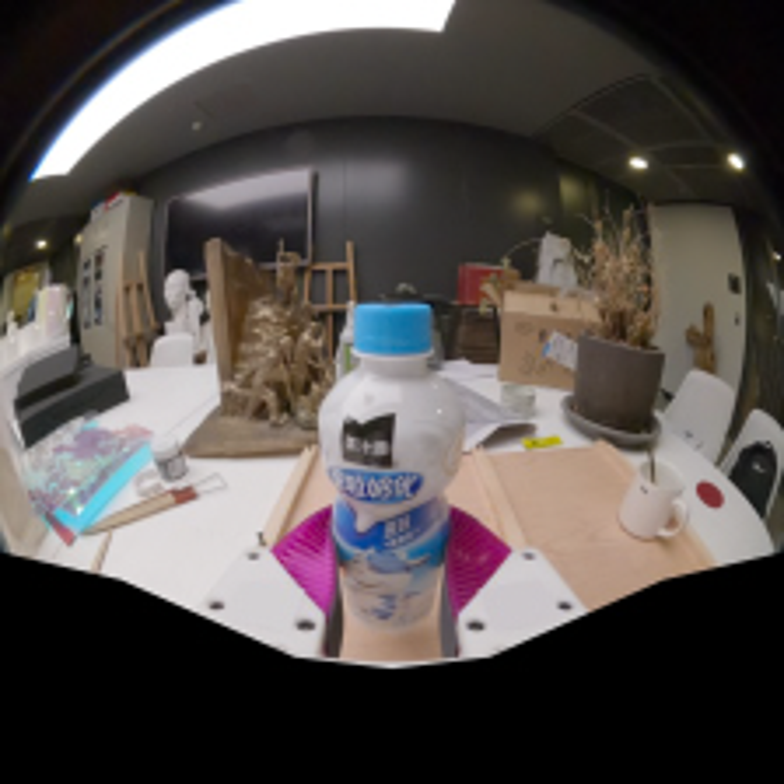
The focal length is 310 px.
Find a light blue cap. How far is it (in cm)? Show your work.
Position in the image: (393, 330)
Endpoints: (393, 306), (393, 355)
Apparent size = 355 − 306 = 49 px
True size ≈ 1.5 cm
Depth = focal length × true size / apparent size = 310 × 1.5 / 49 = 9.5 cm
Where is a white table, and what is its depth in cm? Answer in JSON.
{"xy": [211, 561], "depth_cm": 25.6}
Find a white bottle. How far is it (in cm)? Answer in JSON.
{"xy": [390, 474], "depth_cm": 9.3}
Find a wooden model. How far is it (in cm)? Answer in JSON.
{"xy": [253, 369], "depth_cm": 54.4}
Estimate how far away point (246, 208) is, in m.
2.035
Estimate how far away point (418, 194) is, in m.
2.199
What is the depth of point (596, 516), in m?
0.323
